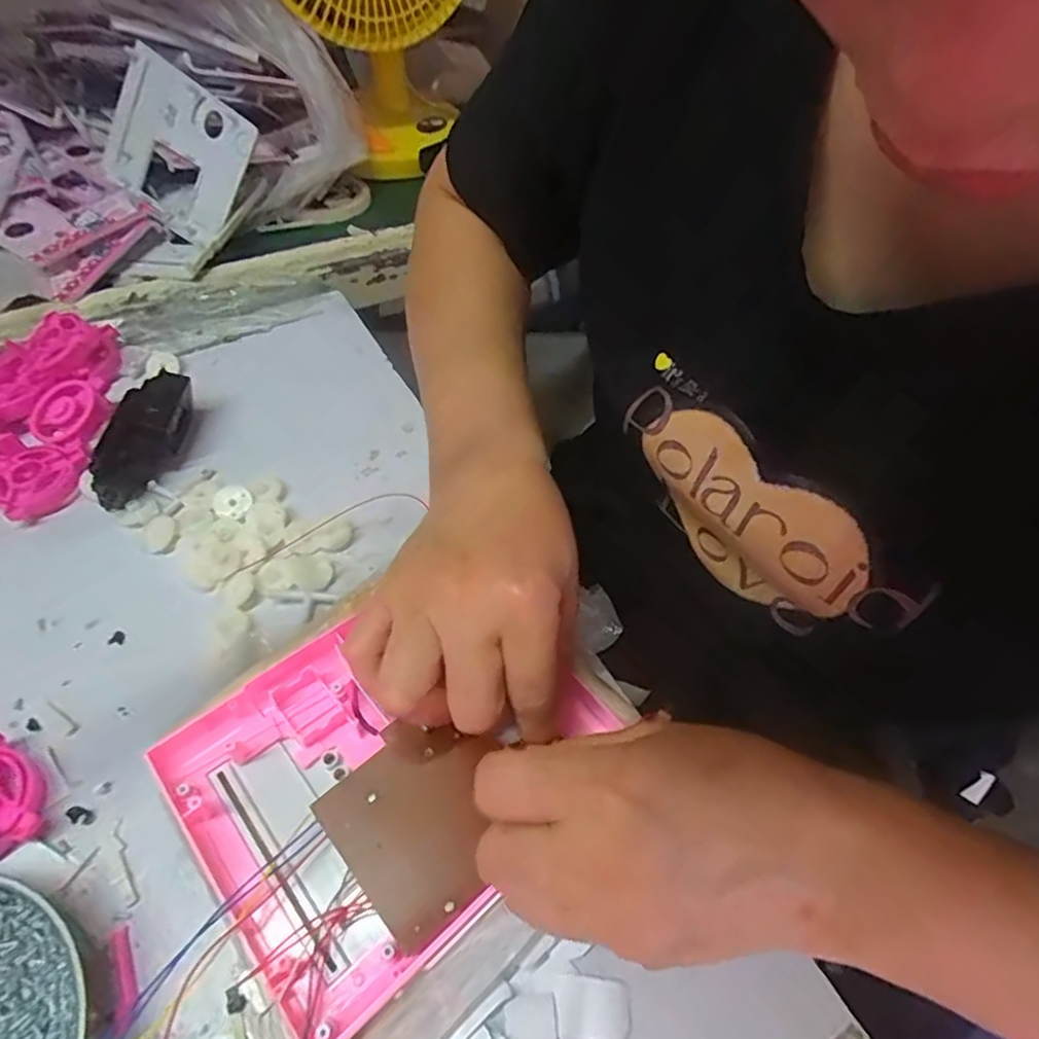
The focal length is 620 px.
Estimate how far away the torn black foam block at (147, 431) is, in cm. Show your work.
Endpoints: (181, 373), (108, 511)
True size ≈ 10.0 cm
Size in the image = √((181 − 108)² + (511 − 373)²) = 156 px
Depth = focal length × true size ÷ size in the image = 620 × 10.0 ÷ 156 = 39.7 cm
